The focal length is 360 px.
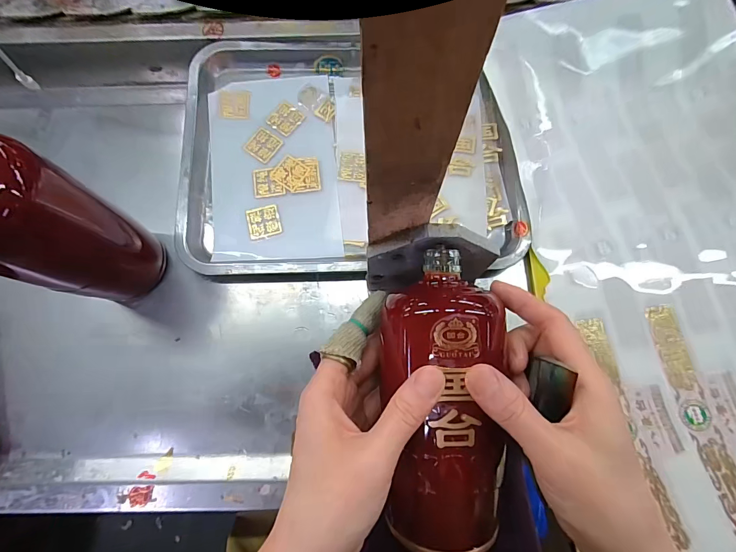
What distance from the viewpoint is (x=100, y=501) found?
1.003 ft

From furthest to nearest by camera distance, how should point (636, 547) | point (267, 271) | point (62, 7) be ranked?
point (62, 7)
point (267, 271)
point (636, 547)

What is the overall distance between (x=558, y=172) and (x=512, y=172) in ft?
0.176

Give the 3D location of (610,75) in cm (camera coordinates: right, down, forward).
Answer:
(26.2, -21.7, 38.5)

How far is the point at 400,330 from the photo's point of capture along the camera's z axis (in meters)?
0.231

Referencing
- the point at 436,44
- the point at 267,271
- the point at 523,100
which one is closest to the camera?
the point at 436,44

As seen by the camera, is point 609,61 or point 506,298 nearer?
point 506,298

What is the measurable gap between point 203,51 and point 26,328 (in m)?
0.336

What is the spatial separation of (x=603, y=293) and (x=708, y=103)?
244 millimetres

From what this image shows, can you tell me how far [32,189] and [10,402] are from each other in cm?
23.3

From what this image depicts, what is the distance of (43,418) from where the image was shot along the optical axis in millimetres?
327

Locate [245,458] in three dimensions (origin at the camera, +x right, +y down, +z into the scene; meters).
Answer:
(-0.109, 0.162, 0.316)

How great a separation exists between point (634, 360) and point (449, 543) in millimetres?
231

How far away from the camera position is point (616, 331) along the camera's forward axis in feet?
1.083

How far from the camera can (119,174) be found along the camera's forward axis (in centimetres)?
41.8

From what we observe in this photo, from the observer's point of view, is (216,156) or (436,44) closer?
(436,44)

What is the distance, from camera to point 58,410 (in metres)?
0.329

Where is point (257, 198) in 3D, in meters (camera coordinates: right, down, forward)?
(-0.116, -0.082, 0.375)

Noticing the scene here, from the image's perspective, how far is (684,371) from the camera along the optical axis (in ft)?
1.040

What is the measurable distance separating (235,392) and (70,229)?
184 mm

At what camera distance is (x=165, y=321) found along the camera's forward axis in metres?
0.350

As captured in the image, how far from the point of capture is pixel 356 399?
0.803 ft

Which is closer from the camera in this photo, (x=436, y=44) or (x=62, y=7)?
(x=436, y=44)
